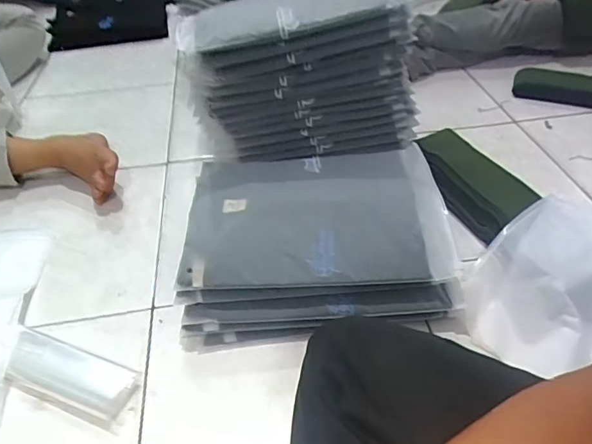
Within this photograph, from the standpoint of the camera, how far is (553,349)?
62.4cm

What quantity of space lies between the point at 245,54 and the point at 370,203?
12.50 inches

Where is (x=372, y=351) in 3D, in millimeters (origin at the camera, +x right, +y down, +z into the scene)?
(80, 135, 495)

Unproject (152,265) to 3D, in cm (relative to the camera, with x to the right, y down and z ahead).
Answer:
(-24.6, 7.5, 82.8)

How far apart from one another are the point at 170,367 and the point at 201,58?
1.570ft

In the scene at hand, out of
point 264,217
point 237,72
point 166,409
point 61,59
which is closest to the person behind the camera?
point 166,409

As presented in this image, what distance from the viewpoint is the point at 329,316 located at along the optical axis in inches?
26.41

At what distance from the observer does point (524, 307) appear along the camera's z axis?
2.180 ft

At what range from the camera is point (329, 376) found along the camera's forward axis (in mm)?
456

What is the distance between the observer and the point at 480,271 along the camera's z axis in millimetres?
714

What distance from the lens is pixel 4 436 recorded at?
60.4 cm

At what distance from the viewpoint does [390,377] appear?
0.468 meters

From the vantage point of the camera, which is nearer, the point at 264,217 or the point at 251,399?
the point at 251,399

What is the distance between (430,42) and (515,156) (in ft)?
1.462

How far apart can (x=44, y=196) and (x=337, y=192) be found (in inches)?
24.36

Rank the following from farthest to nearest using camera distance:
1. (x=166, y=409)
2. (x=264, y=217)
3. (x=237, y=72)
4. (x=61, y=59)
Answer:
1. (x=61, y=59)
2. (x=237, y=72)
3. (x=264, y=217)
4. (x=166, y=409)

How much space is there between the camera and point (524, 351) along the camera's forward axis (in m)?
0.631

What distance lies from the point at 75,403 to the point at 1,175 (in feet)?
1.830

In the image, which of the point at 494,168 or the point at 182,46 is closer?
the point at 182,46

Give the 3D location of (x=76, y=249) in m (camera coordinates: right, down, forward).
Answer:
(-0.389, 0.050, 0.861)

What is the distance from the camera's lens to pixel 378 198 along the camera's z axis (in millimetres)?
733

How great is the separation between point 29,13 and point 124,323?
1.092 meters

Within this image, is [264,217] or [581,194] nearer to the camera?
[264,217]
